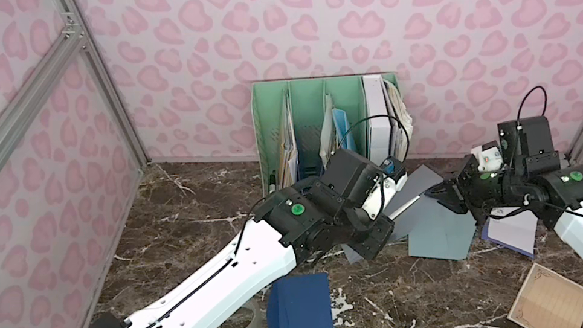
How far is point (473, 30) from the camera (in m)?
0.998
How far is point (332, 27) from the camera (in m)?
0.996
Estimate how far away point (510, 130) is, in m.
0.624
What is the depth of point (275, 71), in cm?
107.5
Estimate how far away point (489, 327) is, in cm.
92.9
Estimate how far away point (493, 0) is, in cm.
95.5
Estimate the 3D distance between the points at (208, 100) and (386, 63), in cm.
44.7
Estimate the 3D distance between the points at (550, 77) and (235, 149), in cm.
82.8
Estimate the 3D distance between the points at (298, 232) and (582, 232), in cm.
32.8
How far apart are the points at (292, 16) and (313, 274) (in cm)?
56.6
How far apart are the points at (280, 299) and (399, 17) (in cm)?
66.3
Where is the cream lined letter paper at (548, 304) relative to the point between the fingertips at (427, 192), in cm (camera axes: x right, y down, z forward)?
28.9, 23.5, 16.5
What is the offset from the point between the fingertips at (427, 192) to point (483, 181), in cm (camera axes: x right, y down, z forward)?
6.1, -1.7, -11.0
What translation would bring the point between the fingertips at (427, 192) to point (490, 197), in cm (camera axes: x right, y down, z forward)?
6.8, 0.8, -12.1
